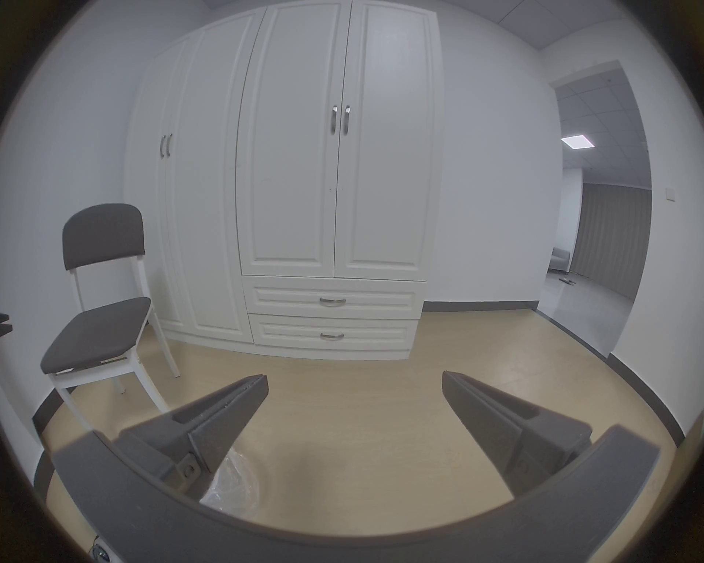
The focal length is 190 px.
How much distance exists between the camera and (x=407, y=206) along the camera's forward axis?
681 mm

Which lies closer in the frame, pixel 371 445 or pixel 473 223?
pixel 371 445

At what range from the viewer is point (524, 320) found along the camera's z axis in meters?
1.33

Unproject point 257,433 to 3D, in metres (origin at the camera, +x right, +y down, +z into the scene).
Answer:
(-0.334, 0.539, 0.519)

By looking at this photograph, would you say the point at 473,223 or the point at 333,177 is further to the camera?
the point at 473,223

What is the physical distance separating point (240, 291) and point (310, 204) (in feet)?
1.59

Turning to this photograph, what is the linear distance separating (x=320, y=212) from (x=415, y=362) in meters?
0.85

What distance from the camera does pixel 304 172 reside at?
62.7 cm

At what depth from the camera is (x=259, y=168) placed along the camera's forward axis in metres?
0.61

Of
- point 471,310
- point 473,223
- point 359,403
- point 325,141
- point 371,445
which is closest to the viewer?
point 371,445

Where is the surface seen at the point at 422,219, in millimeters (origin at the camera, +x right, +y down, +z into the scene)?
(279, -242, 699)

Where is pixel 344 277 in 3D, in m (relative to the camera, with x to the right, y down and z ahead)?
(-0.027, -0.016, 0.768)

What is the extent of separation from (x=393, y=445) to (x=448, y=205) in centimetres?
137.0

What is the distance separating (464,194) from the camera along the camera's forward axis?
3.754 ft

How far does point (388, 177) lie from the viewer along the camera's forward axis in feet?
2.11

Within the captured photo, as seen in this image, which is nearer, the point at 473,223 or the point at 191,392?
the point at 191,392

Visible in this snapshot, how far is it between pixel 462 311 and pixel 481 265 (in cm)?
41.1

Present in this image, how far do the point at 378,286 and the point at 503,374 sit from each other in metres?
0.85

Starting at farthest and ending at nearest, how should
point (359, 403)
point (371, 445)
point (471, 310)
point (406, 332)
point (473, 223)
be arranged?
point (471, 310) > point (473, 223) > point (406, 332) > point (359, 403) > point (371, 445)

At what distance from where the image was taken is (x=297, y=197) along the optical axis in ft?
2.16

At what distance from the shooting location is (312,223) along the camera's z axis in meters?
0.69

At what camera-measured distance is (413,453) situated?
1.593 feet

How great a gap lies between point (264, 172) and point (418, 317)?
34.59 inches
